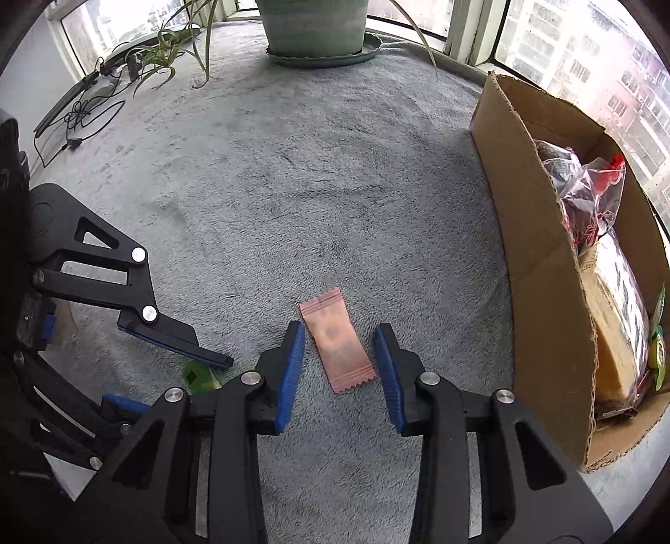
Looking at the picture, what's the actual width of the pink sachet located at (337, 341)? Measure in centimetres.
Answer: 2.0 cm
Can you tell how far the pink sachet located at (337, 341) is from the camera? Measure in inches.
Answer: 4.8 in
